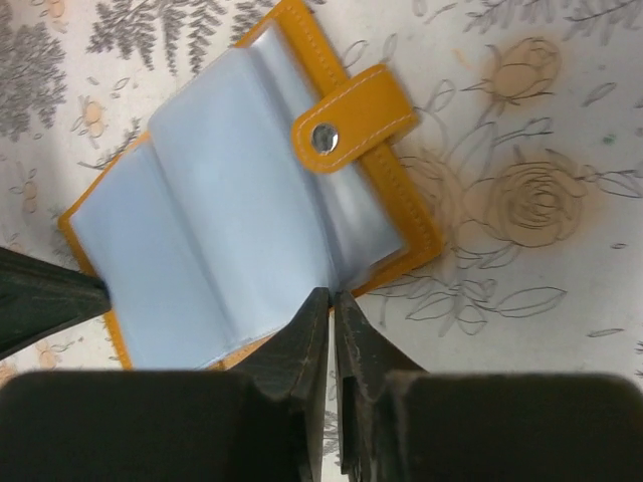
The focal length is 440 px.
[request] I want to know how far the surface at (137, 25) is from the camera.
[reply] 18.7 cm
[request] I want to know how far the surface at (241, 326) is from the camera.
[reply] 16.7 cm
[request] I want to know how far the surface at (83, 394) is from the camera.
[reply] 3.3 cm
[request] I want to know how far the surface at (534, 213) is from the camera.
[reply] 13.0 cm
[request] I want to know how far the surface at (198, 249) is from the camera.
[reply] 17.4 cm
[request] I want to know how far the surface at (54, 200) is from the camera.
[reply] 22.0 cm
